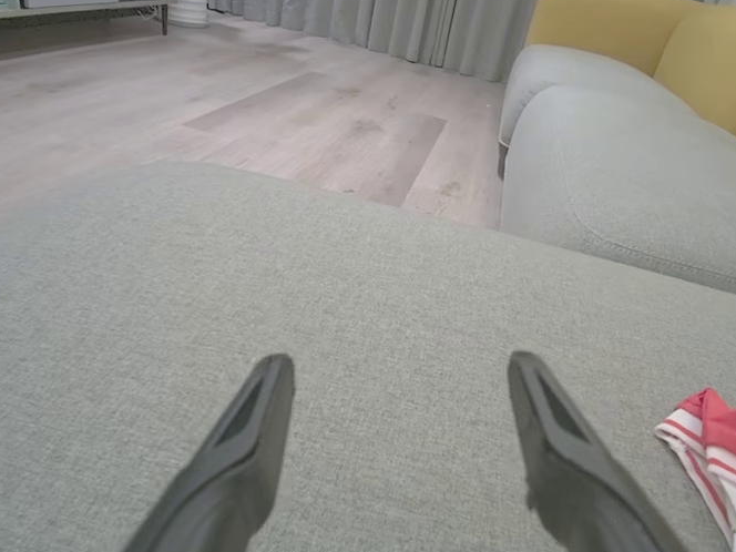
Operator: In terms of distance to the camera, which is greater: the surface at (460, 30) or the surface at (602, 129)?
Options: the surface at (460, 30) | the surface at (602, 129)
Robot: the surface at (460, 30)
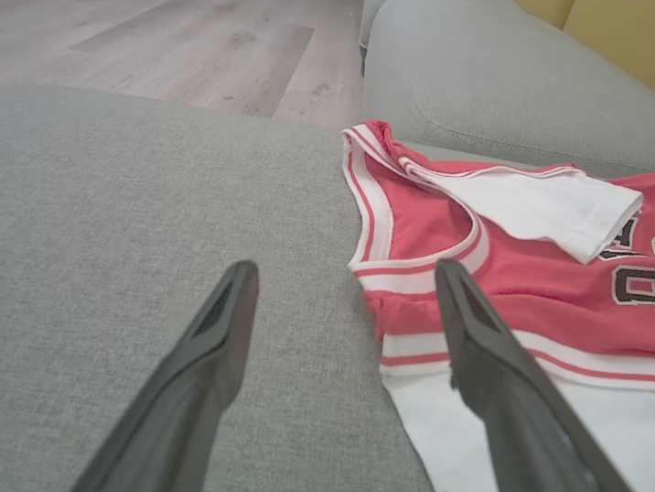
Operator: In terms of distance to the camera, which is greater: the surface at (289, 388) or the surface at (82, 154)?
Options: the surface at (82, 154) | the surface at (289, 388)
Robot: the surface at (82, 154)
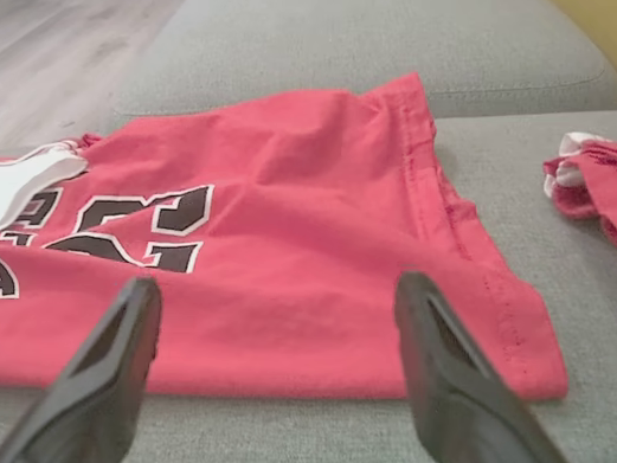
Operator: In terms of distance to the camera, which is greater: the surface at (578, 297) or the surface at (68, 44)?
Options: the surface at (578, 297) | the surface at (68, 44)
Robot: the surface at (68, 44)
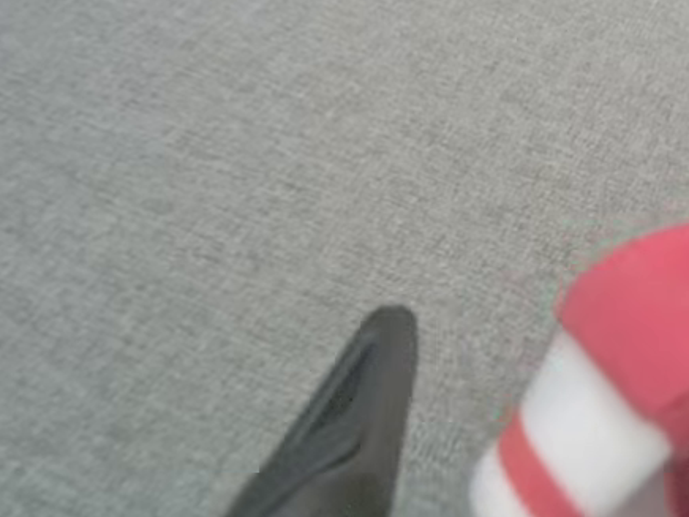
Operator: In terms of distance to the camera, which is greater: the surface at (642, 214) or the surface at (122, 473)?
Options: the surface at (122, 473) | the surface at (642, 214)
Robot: the surface at (642, 214)
